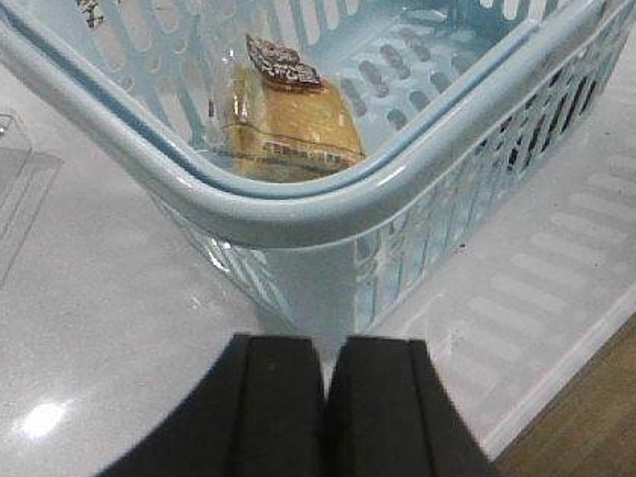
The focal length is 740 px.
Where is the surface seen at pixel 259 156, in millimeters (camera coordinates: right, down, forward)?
(-32, -45, 403)

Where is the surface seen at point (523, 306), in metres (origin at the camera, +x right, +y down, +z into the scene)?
(0.114, 0.038, 0.410)

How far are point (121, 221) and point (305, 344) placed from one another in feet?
1.25

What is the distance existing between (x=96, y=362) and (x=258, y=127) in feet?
0.53

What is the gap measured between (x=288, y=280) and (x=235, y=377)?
226 mm

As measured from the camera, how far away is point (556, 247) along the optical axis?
0.43 meters

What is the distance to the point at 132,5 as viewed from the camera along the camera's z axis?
1.273 ft

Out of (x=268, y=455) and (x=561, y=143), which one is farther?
(x=561, y=143)

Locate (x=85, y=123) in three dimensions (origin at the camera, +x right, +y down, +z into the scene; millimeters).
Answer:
(-86, -43, 276)

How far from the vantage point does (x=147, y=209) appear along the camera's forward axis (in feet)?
1.56

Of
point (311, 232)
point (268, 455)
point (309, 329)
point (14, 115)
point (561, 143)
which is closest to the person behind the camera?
point (268, 455)

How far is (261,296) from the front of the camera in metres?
0.40

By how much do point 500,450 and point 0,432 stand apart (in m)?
0.26

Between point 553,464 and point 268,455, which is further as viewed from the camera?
point 553,464

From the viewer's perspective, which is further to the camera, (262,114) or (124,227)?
(124,227)

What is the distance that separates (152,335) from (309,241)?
0.701ft

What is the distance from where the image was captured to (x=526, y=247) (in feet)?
1.41

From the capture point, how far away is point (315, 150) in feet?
1.35

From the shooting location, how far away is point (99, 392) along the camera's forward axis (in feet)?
1.35

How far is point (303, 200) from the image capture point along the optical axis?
238 mm

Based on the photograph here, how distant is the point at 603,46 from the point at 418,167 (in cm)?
19.5

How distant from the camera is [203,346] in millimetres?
421

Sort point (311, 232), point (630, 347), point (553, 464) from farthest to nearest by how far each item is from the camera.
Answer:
point (630, 347)
point (553, 464)
point (311, 232)
